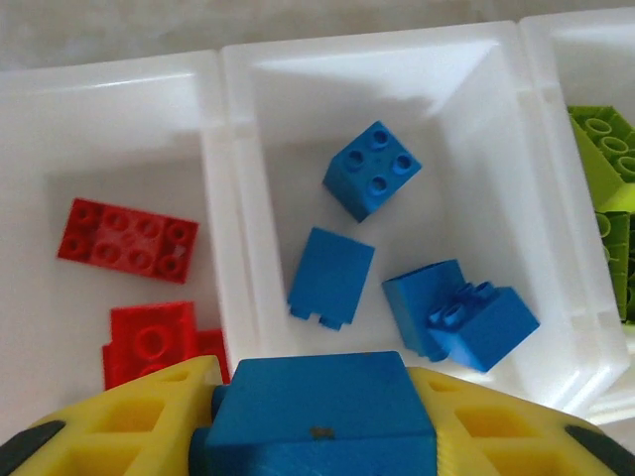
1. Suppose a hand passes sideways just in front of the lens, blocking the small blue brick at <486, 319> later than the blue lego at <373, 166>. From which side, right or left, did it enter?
Left.
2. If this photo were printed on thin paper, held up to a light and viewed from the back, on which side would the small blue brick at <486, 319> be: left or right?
Left.
